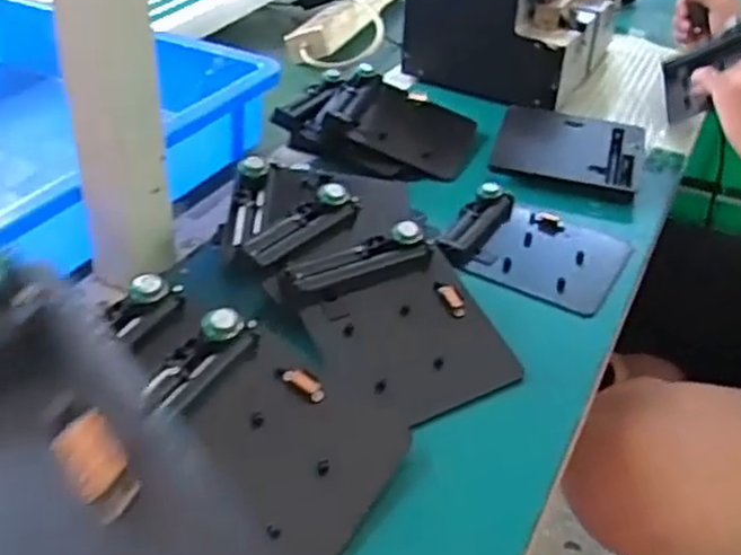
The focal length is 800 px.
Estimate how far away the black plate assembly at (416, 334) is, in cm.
50.2
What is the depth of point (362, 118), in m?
0.72
